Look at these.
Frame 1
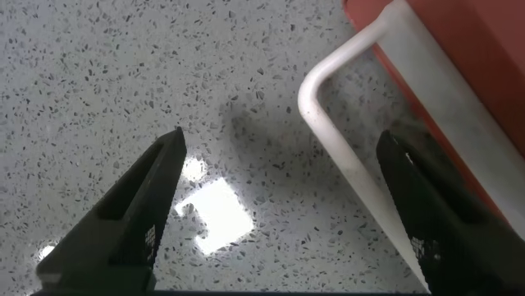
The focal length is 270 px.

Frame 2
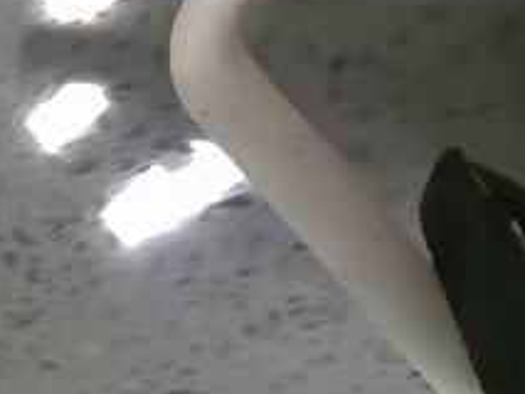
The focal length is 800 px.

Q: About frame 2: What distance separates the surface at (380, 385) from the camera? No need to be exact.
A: 17 centimetres
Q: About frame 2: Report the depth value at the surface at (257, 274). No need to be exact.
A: 17 centimetres
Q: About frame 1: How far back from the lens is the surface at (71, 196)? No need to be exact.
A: 18 centimetres
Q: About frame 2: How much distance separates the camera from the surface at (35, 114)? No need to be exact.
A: 16 centimetres
